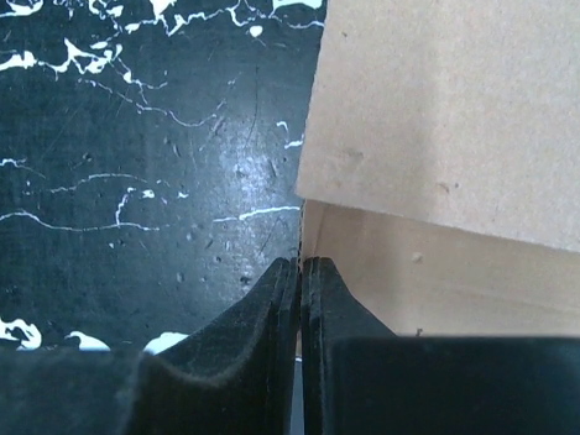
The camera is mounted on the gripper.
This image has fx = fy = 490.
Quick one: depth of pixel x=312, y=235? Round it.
17 centimeters
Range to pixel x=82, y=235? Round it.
20 centimeters
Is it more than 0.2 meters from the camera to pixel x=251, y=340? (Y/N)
N
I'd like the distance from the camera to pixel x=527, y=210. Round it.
11 centimeters
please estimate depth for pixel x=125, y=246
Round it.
19 centimeters
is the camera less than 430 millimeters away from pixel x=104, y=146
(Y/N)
Y
